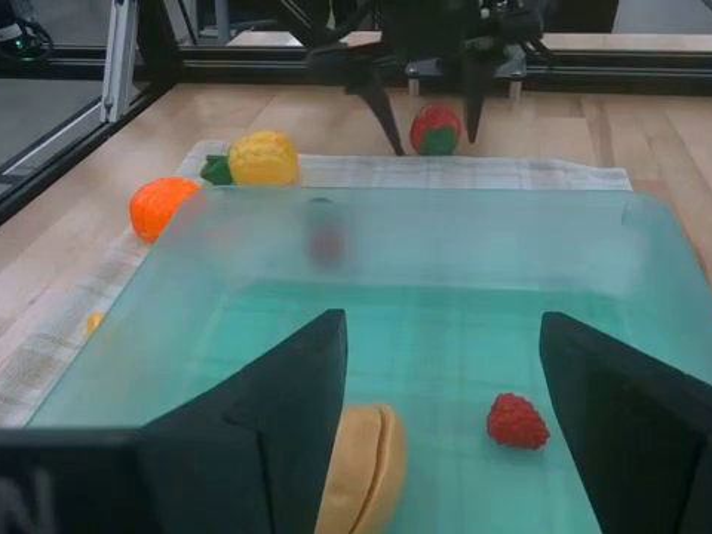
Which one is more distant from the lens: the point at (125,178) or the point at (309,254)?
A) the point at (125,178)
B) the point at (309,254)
A) the point at (125,178)
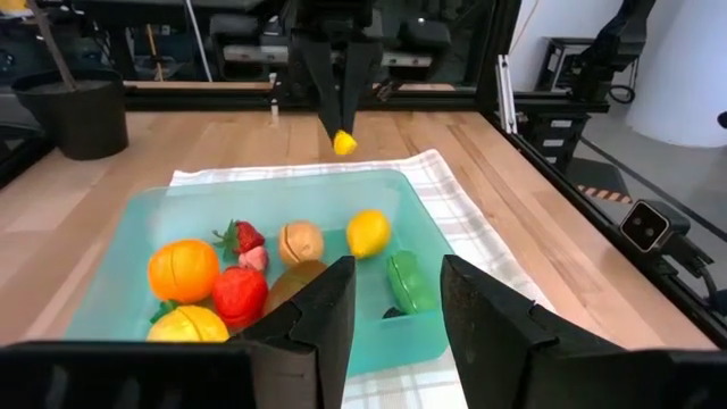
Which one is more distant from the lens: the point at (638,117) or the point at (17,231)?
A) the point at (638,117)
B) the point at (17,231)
A) the point at (638,117)
